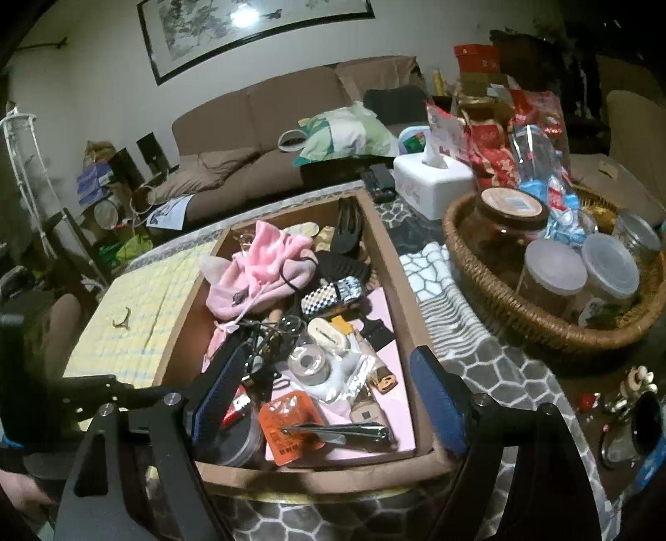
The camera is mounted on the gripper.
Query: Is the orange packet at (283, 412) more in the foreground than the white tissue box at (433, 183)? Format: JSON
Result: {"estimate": true}
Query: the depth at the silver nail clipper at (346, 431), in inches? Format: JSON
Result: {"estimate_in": 5.6}
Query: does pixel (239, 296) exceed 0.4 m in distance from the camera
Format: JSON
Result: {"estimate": false}
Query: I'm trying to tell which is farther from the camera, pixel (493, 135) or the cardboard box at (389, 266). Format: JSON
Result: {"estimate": "pixel (493, 135)"}
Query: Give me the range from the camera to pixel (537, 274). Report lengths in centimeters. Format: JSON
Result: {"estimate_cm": 18.4}
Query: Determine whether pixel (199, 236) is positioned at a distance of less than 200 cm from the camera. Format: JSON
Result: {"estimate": true}
